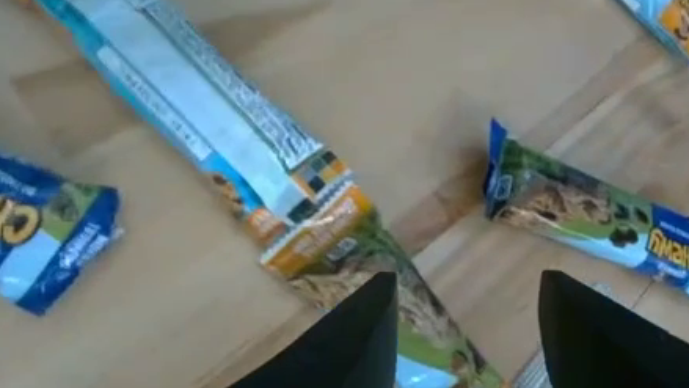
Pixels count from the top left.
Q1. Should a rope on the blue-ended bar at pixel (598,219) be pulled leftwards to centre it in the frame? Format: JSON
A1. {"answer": "yes"}

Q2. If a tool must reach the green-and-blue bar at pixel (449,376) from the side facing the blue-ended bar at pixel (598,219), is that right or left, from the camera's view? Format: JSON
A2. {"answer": "right"}

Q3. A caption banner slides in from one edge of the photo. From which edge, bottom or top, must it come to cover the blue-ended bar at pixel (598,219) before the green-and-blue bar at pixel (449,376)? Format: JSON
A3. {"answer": "top"}

